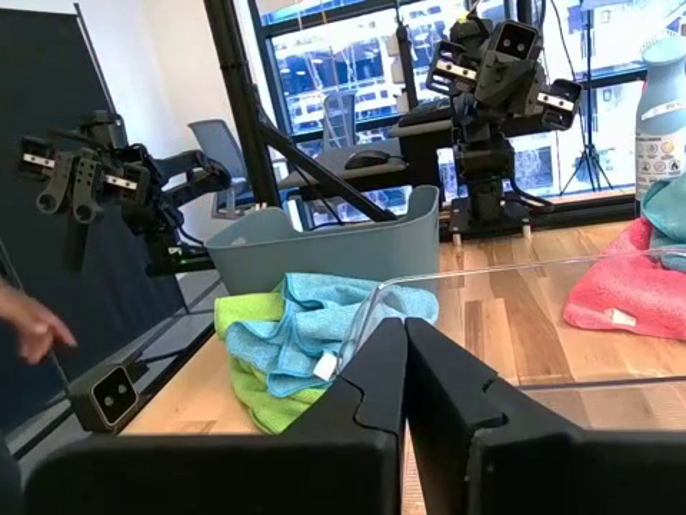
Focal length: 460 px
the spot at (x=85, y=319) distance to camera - 2.454 meters
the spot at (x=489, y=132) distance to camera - 0.664 meters
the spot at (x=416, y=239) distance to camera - 0.499 meters
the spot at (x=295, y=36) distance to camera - 3.687 meters
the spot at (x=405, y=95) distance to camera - 2.412 meters
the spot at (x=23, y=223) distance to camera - 2.148 meters
